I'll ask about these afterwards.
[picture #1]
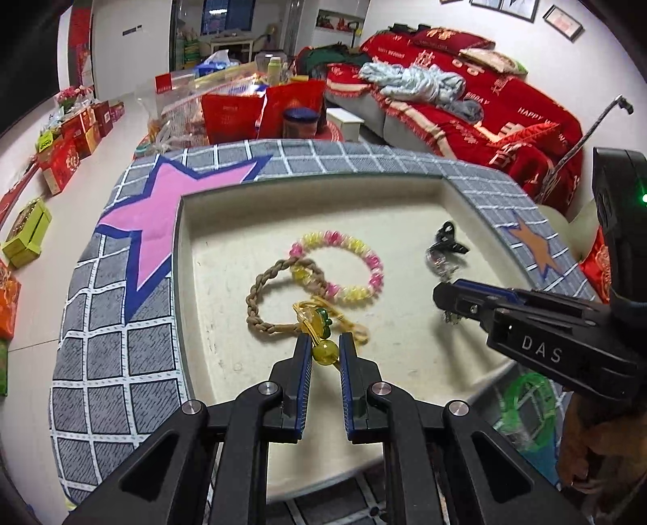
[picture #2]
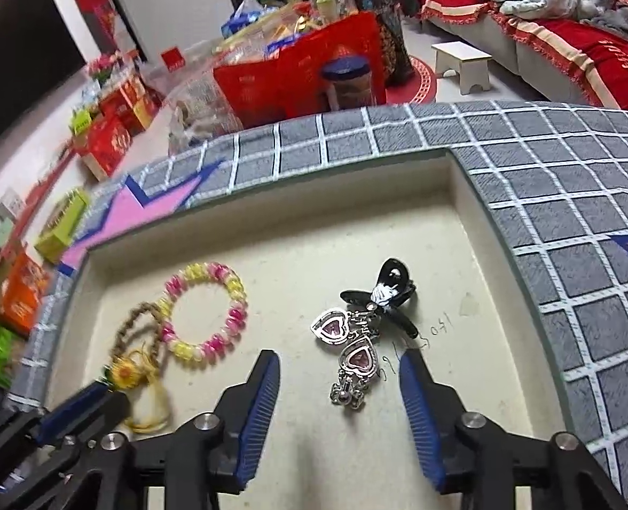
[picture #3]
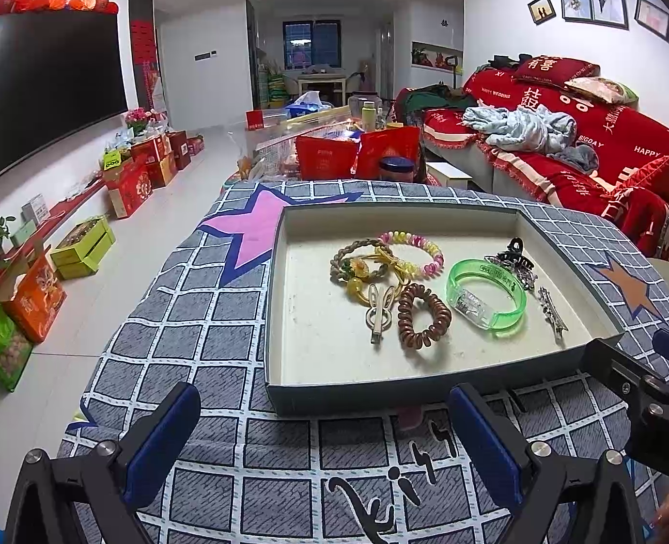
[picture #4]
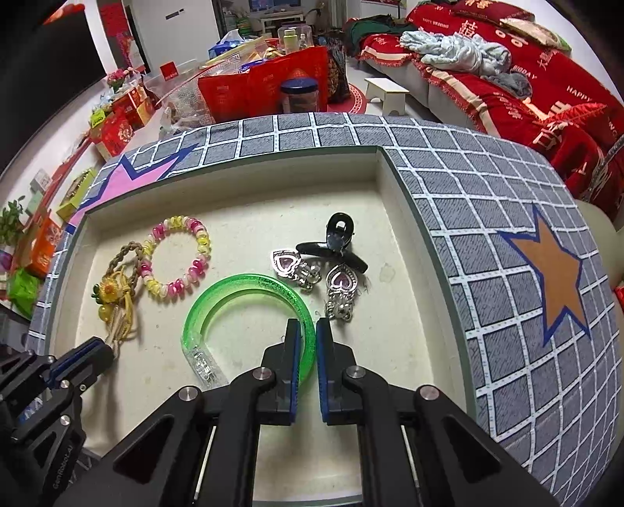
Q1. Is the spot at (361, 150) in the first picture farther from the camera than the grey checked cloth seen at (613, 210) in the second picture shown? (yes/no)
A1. Yes

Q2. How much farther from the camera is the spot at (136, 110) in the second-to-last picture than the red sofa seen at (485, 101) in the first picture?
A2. 44.0 in

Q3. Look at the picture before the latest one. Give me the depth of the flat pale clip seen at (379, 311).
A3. 8.7 in

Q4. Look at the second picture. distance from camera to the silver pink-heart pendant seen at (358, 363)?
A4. 5.7 in

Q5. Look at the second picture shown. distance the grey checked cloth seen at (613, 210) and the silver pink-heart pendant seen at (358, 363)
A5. 8.3 in

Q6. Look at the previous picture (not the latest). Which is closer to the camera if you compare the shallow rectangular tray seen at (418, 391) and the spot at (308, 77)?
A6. The shallow rectangular tray seen at (418, 391)

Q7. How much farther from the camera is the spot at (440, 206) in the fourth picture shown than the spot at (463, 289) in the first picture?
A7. 1.2 in

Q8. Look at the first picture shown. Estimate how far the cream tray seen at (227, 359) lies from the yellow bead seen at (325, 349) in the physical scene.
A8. 2.6 in

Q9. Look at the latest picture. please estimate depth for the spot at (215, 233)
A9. 6.7 in

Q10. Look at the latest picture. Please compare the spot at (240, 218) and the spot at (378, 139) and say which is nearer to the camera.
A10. The spot at (240, 218)

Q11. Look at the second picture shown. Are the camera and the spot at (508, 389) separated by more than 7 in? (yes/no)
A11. No

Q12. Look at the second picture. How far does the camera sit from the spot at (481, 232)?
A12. 6.2 in

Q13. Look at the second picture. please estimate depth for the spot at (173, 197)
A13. 11.9 in

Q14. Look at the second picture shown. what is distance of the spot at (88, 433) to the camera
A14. 4.7 in

